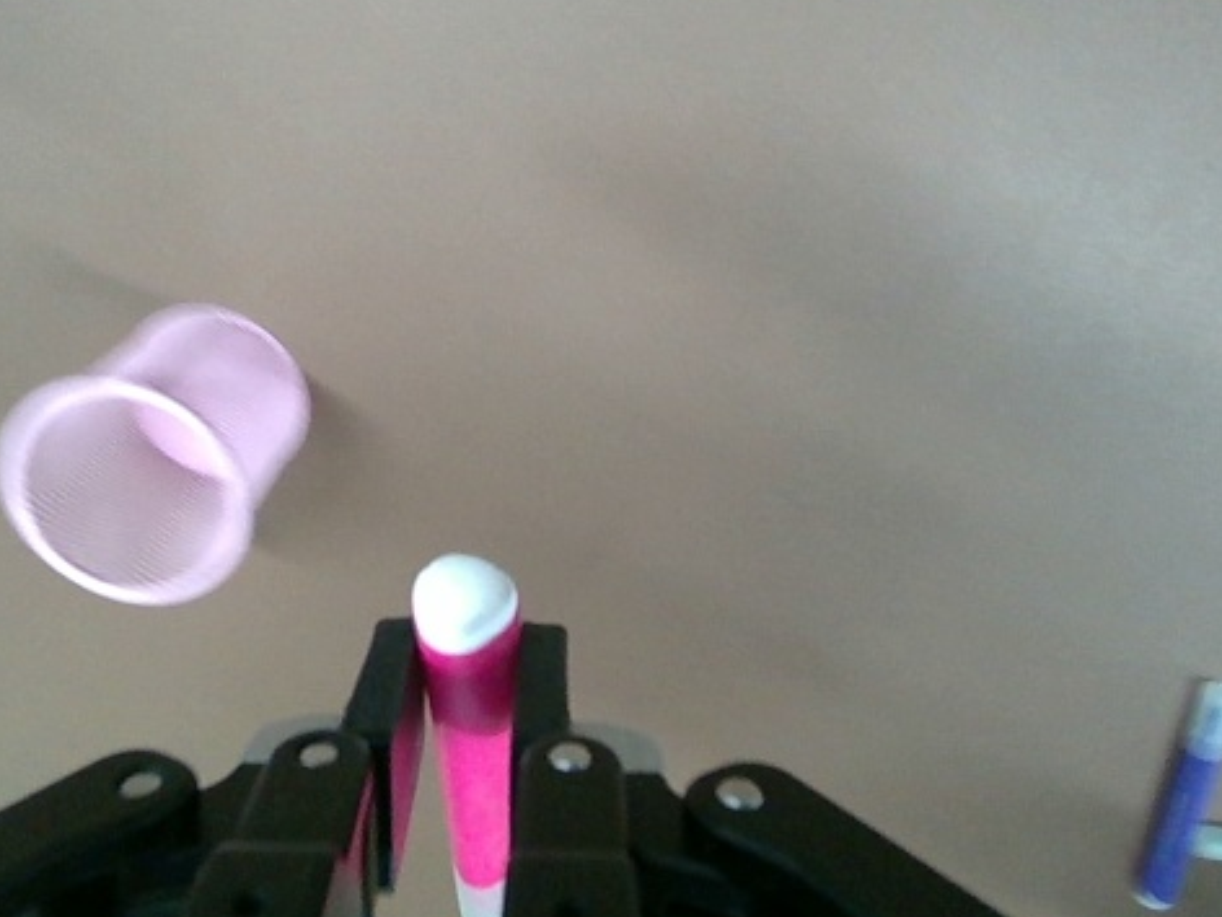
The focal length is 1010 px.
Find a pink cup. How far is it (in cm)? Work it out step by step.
Position in the image: (135, 464)
Opposite edges: (77, 583), (215, 307)
Size in pixels = √((215 − 77)² + (583 − 307)²) = 309 px
Physical size ≈ 12.6 cm
Distance = focal length × physical size / size in pixels = 1010 × 12.6 / 309 = 41.2 cm
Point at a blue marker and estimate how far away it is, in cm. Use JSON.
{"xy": [1215, 711], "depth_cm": 46.5}
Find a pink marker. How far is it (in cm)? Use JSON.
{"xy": [467, 620], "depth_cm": 14.0}
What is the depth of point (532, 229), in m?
0.42
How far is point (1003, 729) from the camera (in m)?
0.49
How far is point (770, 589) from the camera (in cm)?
46.9
